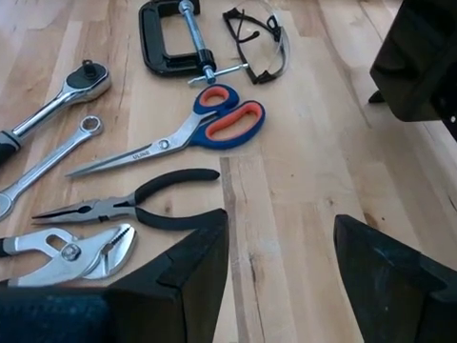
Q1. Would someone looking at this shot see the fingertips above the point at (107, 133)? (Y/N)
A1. N.

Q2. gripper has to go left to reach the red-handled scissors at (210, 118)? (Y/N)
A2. Y.

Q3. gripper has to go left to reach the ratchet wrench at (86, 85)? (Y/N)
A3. Y.

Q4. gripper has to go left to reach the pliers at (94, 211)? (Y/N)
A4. Y.

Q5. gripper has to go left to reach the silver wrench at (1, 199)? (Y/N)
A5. Y.

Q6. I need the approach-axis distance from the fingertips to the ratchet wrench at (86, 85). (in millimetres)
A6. About 232 mm.

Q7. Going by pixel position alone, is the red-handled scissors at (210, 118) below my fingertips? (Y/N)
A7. N.

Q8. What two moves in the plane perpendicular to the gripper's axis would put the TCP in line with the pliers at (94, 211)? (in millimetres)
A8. Left by 142 mm / down by 63 mm.

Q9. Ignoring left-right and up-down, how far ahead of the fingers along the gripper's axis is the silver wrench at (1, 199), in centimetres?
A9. About 13.4 cm.

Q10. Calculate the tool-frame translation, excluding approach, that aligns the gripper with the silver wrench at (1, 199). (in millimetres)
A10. Left by 222 mm / down by 55 mm.

